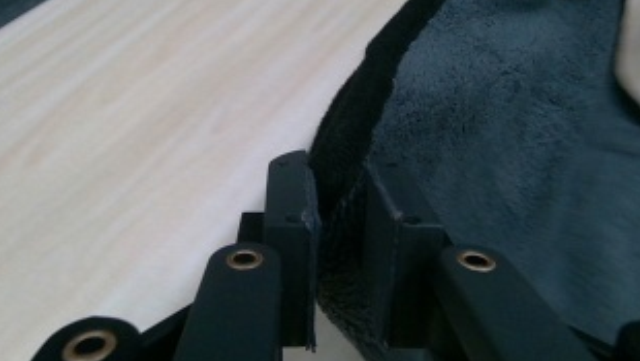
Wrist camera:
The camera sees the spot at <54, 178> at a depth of 22.2 centimetres.
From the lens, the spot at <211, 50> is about 27.6 centimetres away.
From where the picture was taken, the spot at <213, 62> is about 26.9 centimetres away.
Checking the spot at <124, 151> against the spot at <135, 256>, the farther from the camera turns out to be the spot at <124, 151>.
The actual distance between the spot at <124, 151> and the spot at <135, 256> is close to 6.2 centimetres.
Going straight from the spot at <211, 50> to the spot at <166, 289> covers 15.4 centimetres.
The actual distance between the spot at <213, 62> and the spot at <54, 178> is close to 11.1 centimetres.
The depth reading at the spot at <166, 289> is 19.2 centimetres.
